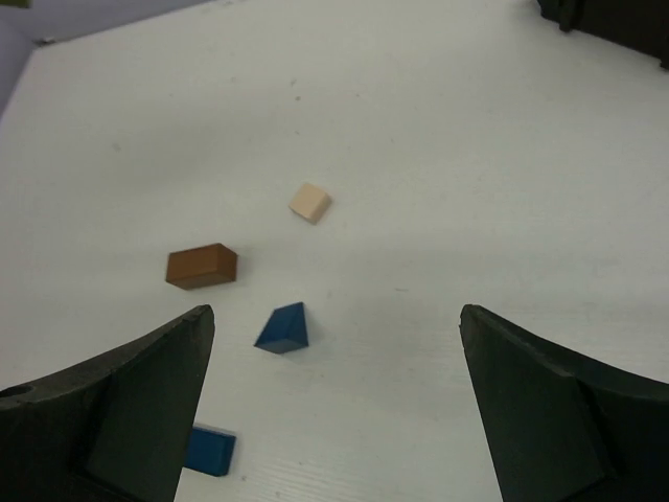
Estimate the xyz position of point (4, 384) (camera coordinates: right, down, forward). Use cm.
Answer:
(-38.0, 14.2, 45.6)

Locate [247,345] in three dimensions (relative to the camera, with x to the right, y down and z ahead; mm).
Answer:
(-84, 77, 359)

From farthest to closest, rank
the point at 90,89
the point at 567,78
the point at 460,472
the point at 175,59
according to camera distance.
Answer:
the point at 90,89 > the point at 175,59 > the point at 567,78 > the point at 460,472

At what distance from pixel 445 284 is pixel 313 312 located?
112 millimetres

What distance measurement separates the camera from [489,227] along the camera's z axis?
1.051 feet

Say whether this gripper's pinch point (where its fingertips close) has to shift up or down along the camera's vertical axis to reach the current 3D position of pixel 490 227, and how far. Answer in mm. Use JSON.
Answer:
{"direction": "up", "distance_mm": 41}

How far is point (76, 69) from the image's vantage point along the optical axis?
668 millimetres

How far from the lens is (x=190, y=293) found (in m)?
0.406

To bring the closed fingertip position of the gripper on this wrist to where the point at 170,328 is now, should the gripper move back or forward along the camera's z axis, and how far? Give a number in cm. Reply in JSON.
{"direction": "back", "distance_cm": 3.2}

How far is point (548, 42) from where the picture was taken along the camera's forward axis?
0.361 metres

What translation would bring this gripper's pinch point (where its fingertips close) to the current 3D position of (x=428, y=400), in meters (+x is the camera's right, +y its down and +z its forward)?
(0.062, 0.083, 0.141)

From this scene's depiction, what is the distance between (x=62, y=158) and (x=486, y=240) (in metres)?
0.597

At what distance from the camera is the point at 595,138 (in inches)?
12.39

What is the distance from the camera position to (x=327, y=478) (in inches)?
11.58

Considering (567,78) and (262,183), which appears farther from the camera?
(262,183)

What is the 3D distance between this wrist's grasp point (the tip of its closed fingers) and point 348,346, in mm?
184

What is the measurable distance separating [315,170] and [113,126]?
1.148 ft

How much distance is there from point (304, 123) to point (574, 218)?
27.4cm

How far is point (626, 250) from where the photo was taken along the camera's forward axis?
10.98 inches

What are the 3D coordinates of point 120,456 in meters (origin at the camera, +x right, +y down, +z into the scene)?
(-0.047, 0.042, 0.086)

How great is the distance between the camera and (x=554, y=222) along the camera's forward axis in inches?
11.95

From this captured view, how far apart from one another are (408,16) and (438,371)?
0.368 m

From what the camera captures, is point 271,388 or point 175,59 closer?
point 271,388

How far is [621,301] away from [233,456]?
306 mm

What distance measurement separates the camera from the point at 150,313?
41.5 cm

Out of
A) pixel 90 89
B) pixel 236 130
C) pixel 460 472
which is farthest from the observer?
pixel 90 89
